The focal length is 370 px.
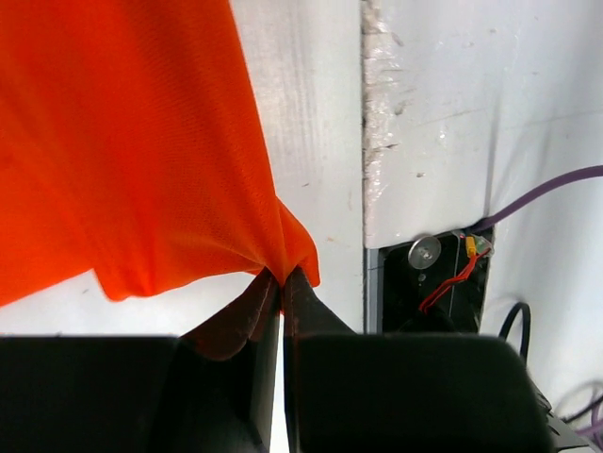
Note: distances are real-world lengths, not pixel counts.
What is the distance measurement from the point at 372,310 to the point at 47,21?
0.940ft

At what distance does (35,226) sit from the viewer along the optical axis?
0.677ft

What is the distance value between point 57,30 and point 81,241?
109mm

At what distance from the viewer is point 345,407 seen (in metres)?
0.030

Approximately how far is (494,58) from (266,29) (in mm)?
160

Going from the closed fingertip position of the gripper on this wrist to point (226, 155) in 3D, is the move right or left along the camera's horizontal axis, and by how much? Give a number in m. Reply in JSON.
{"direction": "left", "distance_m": 0.031}

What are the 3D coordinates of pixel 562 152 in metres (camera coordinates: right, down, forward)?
(0.223, -0.067, 0.306)

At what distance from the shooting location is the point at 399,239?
0.950 ft

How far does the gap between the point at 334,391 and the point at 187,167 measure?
18.3 centimetres

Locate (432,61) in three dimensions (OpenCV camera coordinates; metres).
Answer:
(0.088, -0.111, 0.238)

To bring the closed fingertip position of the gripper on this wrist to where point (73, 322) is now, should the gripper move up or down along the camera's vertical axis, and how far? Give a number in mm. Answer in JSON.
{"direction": "down", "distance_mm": 41}

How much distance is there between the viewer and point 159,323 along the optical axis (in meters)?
0.257

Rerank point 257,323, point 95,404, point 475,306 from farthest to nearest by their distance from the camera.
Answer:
point 475,306, point 257,323, point 95,404

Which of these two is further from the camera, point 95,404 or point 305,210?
point 305,210

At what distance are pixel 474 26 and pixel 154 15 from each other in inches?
7.71

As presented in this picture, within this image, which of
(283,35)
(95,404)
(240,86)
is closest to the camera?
(95,404)

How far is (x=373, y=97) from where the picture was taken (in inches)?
9.29

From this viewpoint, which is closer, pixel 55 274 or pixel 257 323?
pixel 257 323

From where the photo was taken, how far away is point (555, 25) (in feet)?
0.833

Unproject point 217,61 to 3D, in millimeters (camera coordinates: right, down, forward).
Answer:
(-39, -83, 178)

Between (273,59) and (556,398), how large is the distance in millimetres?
549

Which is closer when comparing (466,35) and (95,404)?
(95,404)

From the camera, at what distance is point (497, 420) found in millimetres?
30

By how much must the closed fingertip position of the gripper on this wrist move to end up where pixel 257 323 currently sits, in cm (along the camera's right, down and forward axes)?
(-0.4, 0.5, -6.1)

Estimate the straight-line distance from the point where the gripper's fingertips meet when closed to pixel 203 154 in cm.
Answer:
8.4

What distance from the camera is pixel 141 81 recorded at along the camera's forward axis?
18.3 cm

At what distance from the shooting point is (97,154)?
0.645 feet
